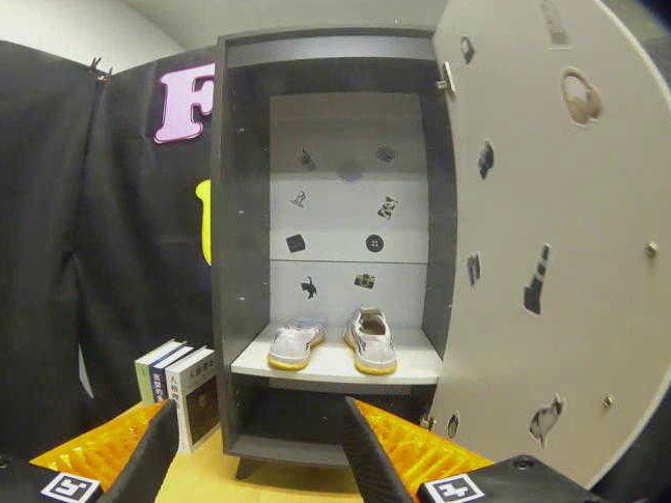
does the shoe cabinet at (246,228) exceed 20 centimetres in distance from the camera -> yes
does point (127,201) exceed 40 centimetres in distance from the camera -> yes
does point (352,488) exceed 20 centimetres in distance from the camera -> yes
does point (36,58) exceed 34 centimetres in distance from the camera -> yes
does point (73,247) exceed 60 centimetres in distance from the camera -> yes
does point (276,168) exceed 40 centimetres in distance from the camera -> yes
